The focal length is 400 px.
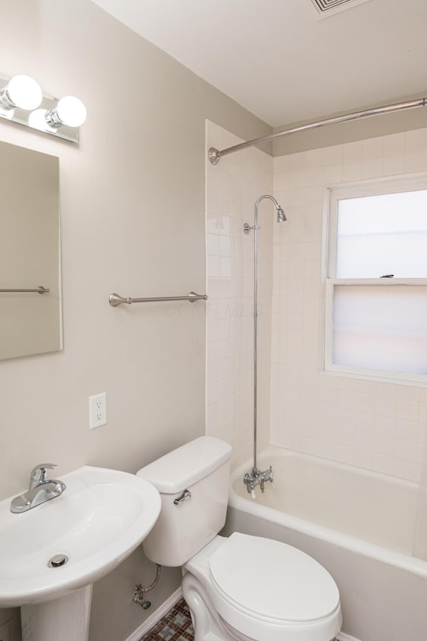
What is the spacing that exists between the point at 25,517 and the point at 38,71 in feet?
4.43

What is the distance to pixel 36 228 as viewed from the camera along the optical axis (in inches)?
49.2

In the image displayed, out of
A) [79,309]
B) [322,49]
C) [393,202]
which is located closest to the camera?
[79,309]

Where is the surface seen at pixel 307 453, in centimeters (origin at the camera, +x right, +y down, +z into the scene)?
(59, 84, 257)

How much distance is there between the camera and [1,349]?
118 centimetres

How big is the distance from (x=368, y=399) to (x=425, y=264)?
816mm

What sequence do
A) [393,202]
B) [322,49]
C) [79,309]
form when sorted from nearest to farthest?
1. [79,309]
2. [322,49]
3. [393,202]

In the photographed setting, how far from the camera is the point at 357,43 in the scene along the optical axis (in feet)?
5.41

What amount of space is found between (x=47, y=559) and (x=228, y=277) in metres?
1.50

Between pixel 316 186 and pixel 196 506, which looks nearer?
pixel 196 506

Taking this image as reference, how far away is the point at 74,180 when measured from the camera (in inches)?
53.9

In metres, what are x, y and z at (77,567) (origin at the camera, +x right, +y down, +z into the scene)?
(-0.32, 0.58, 0.97)

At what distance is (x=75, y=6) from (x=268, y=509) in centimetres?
217

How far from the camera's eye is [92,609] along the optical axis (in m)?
1.52

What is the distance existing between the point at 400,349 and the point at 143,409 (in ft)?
4.91

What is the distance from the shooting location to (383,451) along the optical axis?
7.58 ft

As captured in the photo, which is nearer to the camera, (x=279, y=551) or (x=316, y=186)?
(x=279, y=551)

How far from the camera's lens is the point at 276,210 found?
2623 mm

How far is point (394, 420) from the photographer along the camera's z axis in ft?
7.43

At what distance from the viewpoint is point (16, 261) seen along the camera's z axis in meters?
1.20

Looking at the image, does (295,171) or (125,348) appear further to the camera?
(295,171)

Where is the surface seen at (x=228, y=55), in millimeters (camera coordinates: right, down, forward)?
(64, -1165, 1739)

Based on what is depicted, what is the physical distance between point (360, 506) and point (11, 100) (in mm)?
2482
